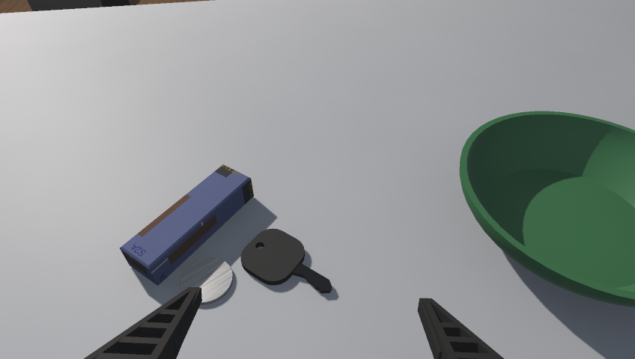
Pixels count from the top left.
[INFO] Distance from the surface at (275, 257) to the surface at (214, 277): 3 centimetres
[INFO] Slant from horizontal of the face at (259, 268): 0 deg
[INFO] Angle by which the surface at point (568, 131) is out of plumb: 28 deg
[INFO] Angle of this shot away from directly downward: 46 deg
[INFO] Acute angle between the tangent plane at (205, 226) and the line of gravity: 0 deg
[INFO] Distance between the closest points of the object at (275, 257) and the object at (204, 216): 2 centimetres
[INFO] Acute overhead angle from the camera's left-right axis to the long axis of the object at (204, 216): 57 deg
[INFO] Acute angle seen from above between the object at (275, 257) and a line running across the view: 34 deg
